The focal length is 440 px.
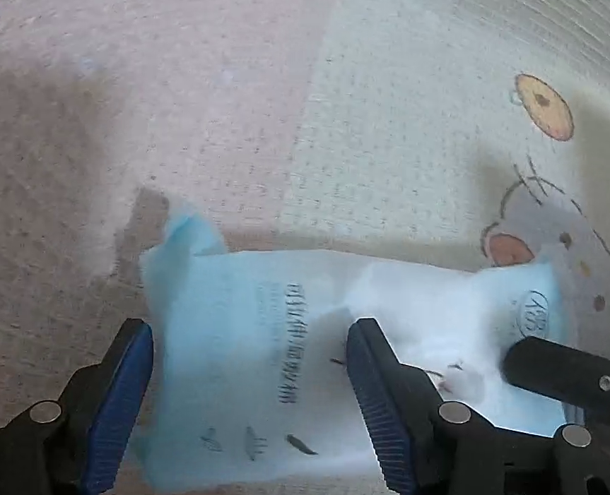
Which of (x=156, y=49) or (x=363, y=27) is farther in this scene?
(x=363, y=27)

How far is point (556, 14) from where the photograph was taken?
253 mm

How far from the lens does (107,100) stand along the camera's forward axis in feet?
0.41

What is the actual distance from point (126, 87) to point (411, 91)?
0.16 meters

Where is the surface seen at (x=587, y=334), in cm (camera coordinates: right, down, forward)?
(15.6, 5.0, 19.9)

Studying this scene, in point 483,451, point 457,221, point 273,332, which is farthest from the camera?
point 457,221

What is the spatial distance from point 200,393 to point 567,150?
27.1 cm

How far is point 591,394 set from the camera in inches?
4.69

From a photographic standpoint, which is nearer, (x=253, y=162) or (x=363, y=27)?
(x=253, y=162)

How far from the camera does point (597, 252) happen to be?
0.733 ft

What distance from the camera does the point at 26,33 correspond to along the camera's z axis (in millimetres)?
86

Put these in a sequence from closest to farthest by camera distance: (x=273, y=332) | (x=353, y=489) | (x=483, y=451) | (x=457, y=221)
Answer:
(x=483, y=451)
(x=273, y=332)
(x=353, y=489)
(x=457, y=221)

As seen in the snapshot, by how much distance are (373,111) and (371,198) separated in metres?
0.05

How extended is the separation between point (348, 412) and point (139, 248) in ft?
0.30

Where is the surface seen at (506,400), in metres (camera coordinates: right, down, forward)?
(0.080, 0.060, 0.151)

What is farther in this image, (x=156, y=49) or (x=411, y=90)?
(x=411, y=90)

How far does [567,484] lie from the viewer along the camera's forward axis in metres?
0.06

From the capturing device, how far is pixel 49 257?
0.12 m

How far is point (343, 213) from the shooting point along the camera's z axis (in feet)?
0.62

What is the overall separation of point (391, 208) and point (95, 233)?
0.419 feet

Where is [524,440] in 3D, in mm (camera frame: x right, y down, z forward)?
(45, 39, 73)

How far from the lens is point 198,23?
0.15 metres

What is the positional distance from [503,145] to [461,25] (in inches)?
4.05
